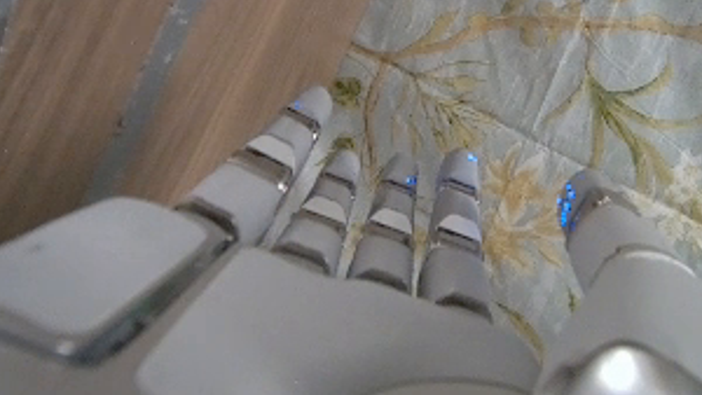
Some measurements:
distance from camera to point 497,220?
Answer:
42.3 cm
Can you tell how far point 522,258 is from the camera?
Answer:
42.2 cm
is point 141,185 more distant from the lens than point 686,192
Answer yes or no.
Answer:
No
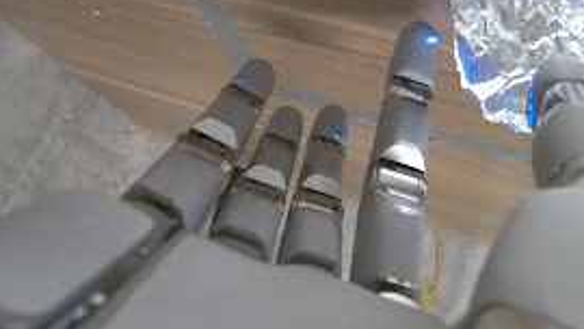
distance from camera to point 448,18?
Answer:
17.2 cm
Can you tell how far point 448,245 is from the camera?
Answer:
48.7 cm
is point 176,53 more distant from the lens than point 98,133
Answer yes or no.
Answer:
No
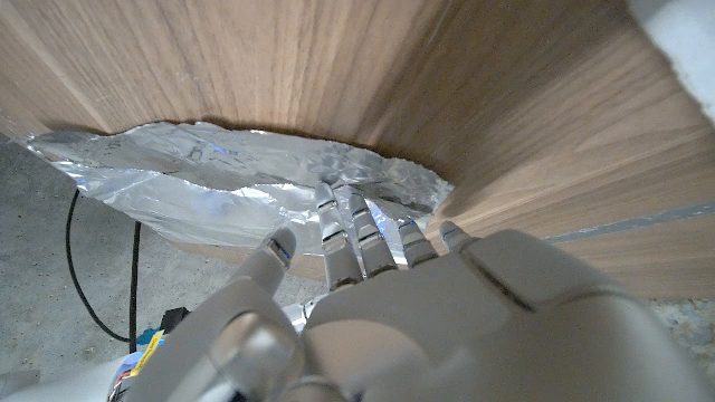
distance from camera to point 474,152?
Answer:
14.2 cm
Can you tell how far point 577,38 is from the camera?
Answer:
8.4 cm
is point 241,170 more distant from the lens than point 140,270
Answer yes or no.
Answer:
No
